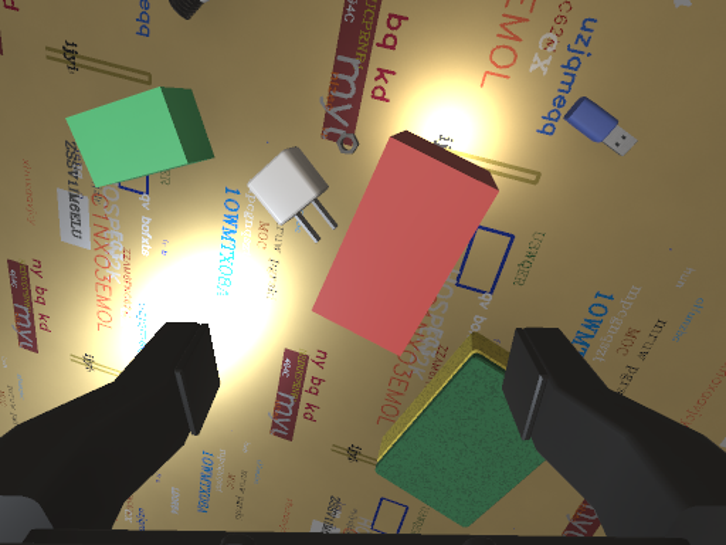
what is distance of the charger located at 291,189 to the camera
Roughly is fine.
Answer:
Its depth is about 8in.
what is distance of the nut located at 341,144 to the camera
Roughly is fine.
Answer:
Its depth is about 8in.
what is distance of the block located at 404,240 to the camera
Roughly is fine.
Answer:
Its depth is about 7in.
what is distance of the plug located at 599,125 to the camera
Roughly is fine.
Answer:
Its depth is about 7in.
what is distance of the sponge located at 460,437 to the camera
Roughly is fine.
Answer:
Its depth is about 9in.
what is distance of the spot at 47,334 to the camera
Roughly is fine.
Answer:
Its depth is about 12in.
